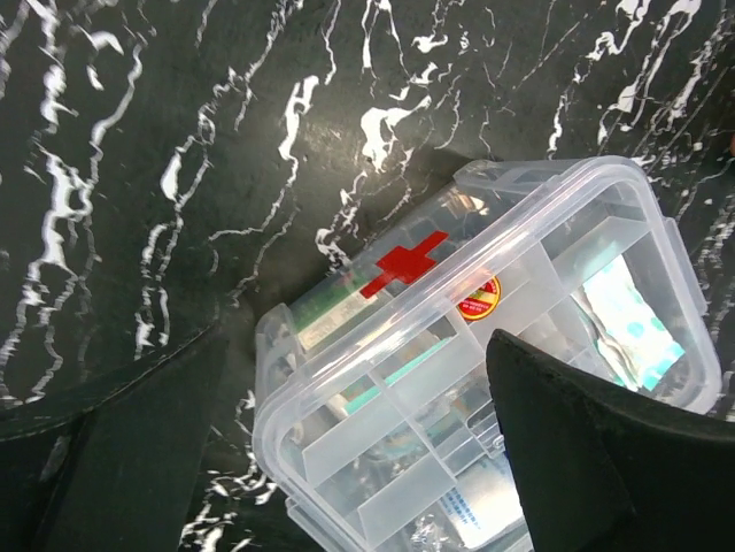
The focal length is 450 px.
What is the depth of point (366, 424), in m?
0.207
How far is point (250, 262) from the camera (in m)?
0.291
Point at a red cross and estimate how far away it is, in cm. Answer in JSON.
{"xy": [404, 265], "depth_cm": 25.7}
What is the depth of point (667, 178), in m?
0.349
